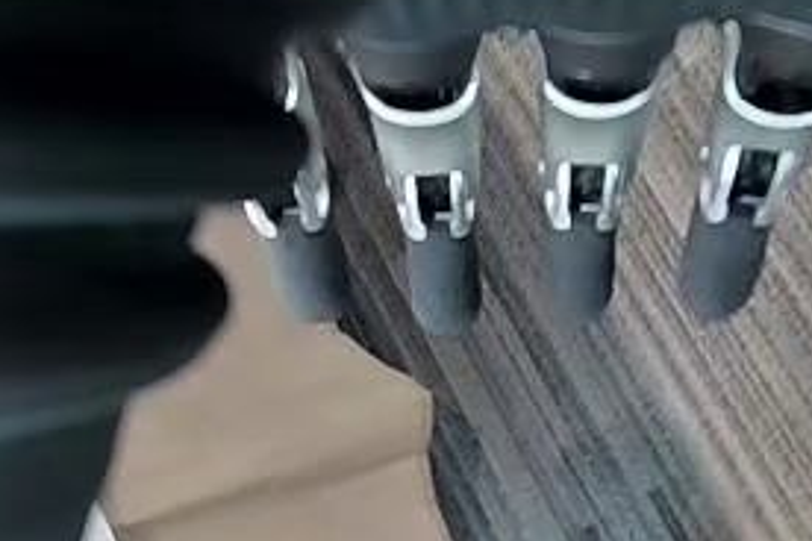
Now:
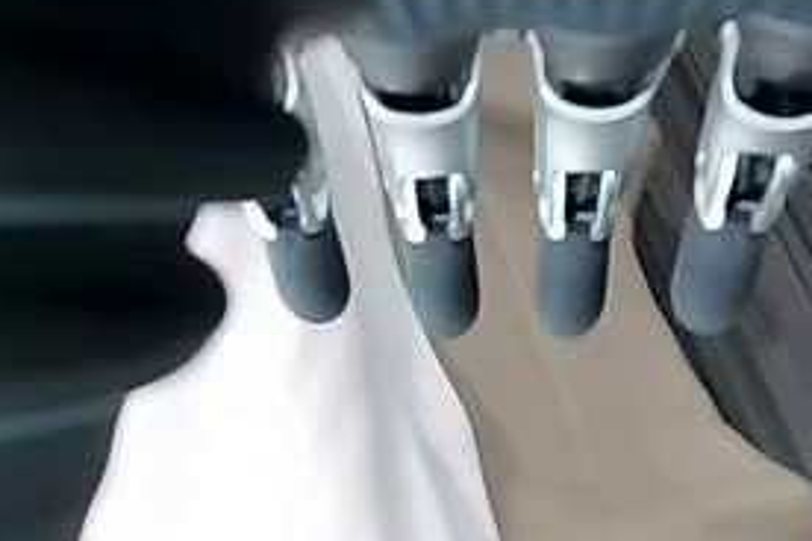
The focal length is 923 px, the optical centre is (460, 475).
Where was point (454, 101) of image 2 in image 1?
on the gripper
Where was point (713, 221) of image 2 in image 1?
on the gripper
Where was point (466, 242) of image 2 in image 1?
on the gripper
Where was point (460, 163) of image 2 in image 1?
on the gripper
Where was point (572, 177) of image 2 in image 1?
on the gripper
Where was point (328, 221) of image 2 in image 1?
on the gripper
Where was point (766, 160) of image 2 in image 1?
on the gripper
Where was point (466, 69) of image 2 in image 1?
on the gripper
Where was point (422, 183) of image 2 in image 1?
on the gripper
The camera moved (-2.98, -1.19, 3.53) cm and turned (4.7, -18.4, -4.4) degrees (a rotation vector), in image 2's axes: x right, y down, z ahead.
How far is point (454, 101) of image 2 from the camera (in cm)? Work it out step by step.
Match in image 1: it moves with the camera, so can't triangulate
Depth ≈ 13.2 cm
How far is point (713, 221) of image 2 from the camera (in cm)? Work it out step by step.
Match in image 1: it moves with the camera, so can't triangulate
Depth ≈ 14.2 cm
